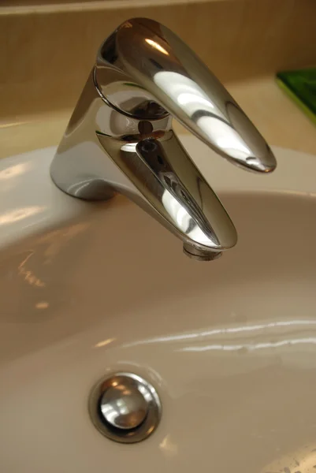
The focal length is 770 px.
The faucet lever handle or the chrome drain stopper: which one is farther away from the camera? -> The chrome drain stopper
open gripper how much for the faucet lever handle (inches)? -> ~1.5 inches
will need to grip the chrome drain stopper, how wide is it
[inches] -> ~2.3 inches
